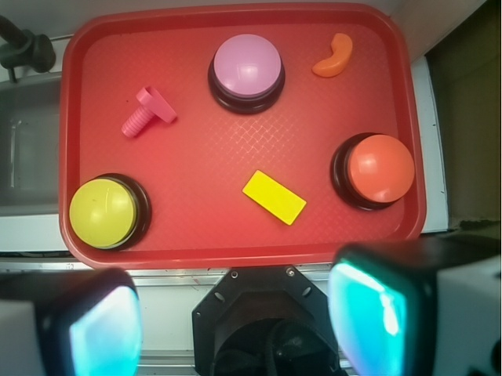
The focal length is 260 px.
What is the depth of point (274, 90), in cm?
27.4
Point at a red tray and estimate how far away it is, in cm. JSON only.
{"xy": [196, 176], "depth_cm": 29.1}
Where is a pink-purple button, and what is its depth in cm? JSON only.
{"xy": [247, 70], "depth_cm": 26.0}
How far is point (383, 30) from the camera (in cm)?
29.6
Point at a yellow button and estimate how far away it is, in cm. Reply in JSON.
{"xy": [107, 212], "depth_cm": 25.4}
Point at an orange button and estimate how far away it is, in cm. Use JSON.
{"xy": [378, 168], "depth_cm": 25.4}
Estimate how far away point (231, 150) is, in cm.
29.2
